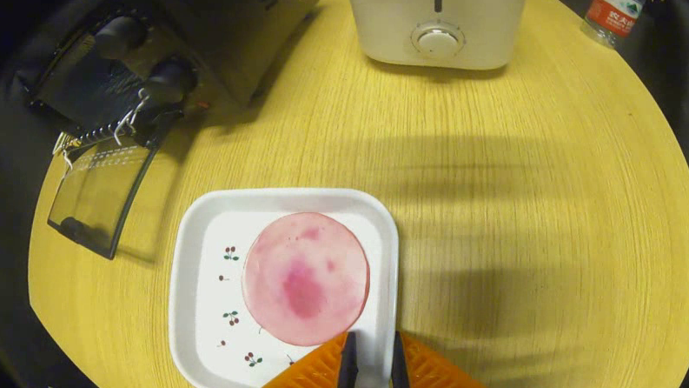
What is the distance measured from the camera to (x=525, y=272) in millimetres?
123

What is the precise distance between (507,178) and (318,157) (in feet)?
0.409

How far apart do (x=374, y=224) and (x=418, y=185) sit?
3.8 cm

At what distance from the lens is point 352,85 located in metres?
0.214

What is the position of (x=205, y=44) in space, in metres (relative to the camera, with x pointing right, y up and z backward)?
(-0.100, 0.120, -0.147)

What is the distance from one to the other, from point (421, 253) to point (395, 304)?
1.43 inches

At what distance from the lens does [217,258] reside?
0.173m

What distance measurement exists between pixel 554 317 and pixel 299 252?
152mm

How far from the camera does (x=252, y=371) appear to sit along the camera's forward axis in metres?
0.132

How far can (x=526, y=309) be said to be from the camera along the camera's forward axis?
0.369 ft

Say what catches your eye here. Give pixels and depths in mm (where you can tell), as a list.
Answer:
- plastic water bottle [613, 3]
- black toaster oven [209, 2]
- round wooden table [539, 193]: 142 mm
- wire rack [101, 135]
- white square plate [209, 297]: 161 mm

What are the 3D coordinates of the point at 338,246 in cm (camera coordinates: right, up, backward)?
(-0.4, -3.3, -15.3)

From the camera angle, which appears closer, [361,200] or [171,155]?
[361,200]

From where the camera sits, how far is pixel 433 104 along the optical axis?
0.189 metres

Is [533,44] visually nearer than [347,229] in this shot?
No

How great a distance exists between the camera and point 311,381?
0.087 meters

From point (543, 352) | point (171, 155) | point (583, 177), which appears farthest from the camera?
point (171, 155)

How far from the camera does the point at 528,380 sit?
8.9cm
